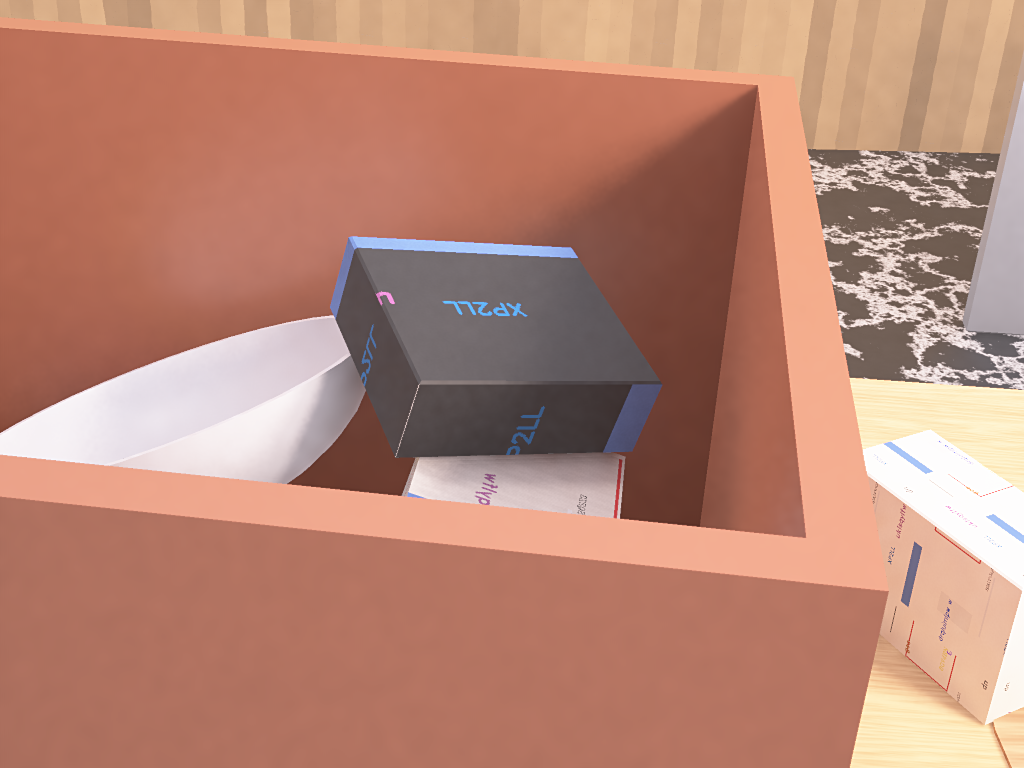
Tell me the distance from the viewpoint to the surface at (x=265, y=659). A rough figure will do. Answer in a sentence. It's 26cm away.
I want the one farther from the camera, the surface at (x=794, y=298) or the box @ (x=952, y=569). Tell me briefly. Farther: the box @ (x=952, y=569)
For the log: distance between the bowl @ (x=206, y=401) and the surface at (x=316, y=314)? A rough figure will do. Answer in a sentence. They're about 6cm apart.
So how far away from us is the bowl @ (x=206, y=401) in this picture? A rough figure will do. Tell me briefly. About 54cm from the camera.
